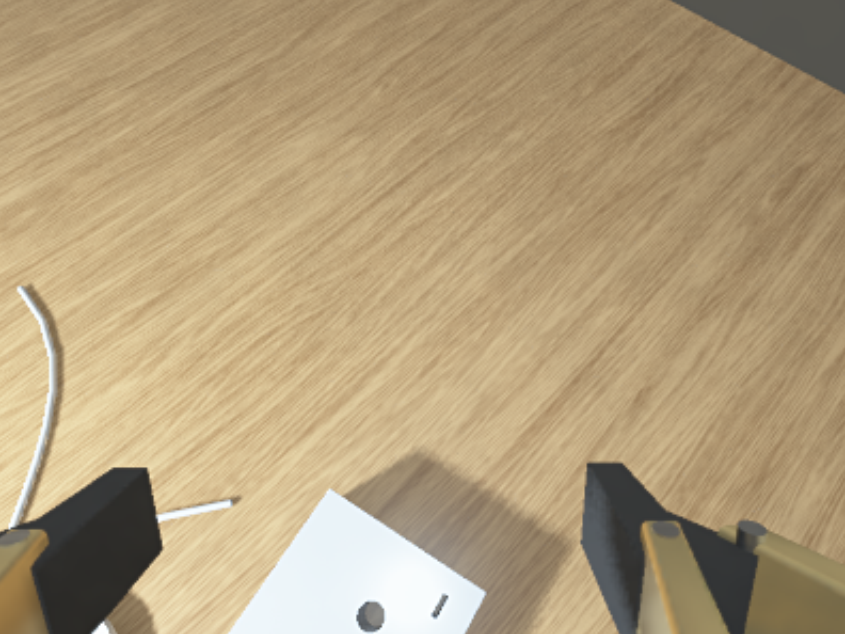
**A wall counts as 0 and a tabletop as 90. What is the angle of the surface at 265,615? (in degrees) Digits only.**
90

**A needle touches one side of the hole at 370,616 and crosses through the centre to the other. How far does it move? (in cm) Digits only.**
1.8

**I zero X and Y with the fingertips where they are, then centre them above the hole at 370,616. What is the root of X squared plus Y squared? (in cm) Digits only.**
4.7

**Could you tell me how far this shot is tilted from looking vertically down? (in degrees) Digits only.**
28

